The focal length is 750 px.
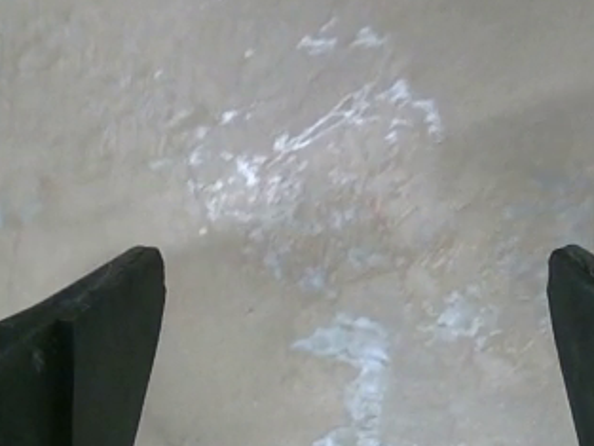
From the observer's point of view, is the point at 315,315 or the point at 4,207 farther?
the point at 4,207

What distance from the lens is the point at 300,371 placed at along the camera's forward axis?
0.821ft

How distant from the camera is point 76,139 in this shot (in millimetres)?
274

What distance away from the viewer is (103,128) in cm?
26.7

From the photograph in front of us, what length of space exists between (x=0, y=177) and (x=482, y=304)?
19.0 centimetres

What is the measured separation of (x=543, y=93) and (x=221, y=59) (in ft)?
0.34

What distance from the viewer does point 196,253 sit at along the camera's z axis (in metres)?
0.26

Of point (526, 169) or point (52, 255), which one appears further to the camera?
point (52, 255)

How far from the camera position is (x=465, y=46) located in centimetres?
20.3

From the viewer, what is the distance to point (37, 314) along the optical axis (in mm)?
110

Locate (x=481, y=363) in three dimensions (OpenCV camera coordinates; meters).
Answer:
(0.055, 0.042, 0.220)

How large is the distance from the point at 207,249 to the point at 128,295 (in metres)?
0.13

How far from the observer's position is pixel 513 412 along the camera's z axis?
8.62 inches

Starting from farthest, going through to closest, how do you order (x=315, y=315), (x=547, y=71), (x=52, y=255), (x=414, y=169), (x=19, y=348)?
1. (x=52, y=255)
2. (x=315, y=315)
3. (x=414, y=169)
4. (x=547, y=71)
5. (x=19, y=348)

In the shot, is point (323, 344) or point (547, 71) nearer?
point (547, 71)

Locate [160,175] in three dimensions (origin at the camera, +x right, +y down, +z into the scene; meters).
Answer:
(-0.046, -0.016, 0.260)

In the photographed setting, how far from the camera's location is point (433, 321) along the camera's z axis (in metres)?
0.23

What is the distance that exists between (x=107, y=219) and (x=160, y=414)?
0.07 meters

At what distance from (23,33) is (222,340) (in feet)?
0.43

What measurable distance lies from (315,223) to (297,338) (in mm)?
40

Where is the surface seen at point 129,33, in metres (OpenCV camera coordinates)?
(-0.056, -0.064, 0.254)

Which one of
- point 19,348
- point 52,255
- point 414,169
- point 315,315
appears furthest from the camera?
point 52,255

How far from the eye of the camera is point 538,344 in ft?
0.69
